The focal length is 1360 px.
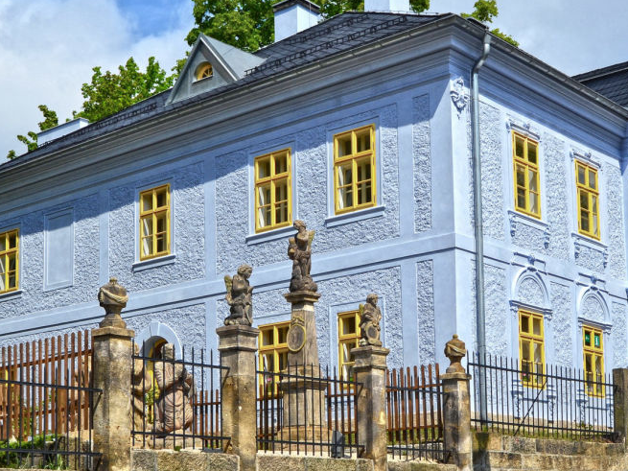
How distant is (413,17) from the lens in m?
24.1

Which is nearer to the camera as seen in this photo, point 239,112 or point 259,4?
point 239,112

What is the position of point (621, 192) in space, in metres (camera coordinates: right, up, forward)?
(5.97, 0.84, 26.29)

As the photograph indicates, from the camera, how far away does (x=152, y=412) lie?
545 inches

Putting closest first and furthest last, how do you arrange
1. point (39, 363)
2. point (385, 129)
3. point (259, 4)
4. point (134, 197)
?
1. point (39, 363)
2. point (385, 129)
3. point (134, 197)
4. point (259, 4)

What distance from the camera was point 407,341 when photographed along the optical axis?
21.8 m

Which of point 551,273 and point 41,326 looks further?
point 41,326

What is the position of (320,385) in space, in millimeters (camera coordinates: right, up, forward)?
(79, -1742, 15851)

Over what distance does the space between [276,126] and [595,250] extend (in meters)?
6.33

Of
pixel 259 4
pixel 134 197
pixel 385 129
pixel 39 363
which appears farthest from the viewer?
pixel 259 4

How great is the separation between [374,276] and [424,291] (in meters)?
1.11

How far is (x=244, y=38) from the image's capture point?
119ft

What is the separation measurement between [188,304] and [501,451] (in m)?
9.80

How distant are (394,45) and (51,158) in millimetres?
9436

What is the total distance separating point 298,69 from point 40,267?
8.51 meters

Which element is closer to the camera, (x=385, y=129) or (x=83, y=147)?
(x=385, y=129)

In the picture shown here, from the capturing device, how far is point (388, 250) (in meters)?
22.3

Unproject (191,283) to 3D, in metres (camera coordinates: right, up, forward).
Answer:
(-2.31, -0.90, 25.64)

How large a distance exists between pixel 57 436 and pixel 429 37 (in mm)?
11451

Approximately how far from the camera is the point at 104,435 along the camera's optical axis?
12666mm

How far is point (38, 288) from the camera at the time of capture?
2901 cm

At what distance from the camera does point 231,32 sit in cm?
3599

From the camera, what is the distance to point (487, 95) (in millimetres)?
22806
